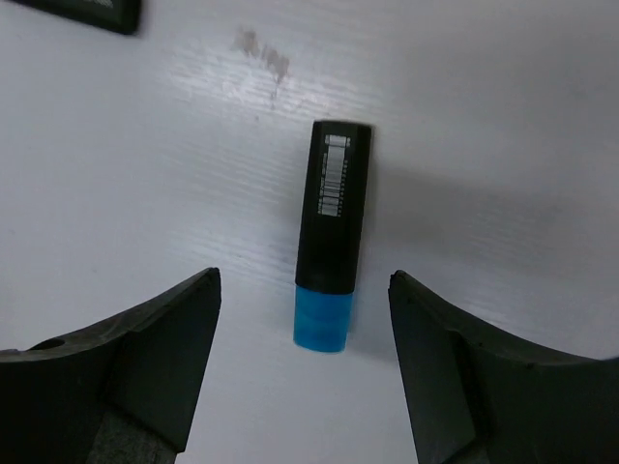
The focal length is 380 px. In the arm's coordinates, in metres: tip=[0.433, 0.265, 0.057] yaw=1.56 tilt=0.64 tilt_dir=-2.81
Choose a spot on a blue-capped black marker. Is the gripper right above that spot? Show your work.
Blue-capped black marker: at (334, 202)
Going straight down, the gripper lands at: (315, 261)
Error right in the picture ≈ 0.007 m
Error up in the picture ≈ 0.026 m
Picture right, in the arm's axes = (cos(yaw), sin(yaw)) = (cos(1.56), sin(1.56)) = (0.011, 1.000)
Picture up, in the arm's axes = (-sin(yaw), cos(yaw)) = (-1.000, 0.011)
Move = error right · picture right + error up · picture up = 0.007 · (0.011, 1.000) + 0.026 · (-1.000, 0.011) = (-0.026, 0.007) m
Target = tip + move = (0.433, 0.265) + (-0.026, 0.007) = (0.407, 0.272) m
Distance to move = √((-0.026)² + 0.007²) = 0.027 m
Lined up (within 0.02 m)? 0.027 ≥ 0.02, so no
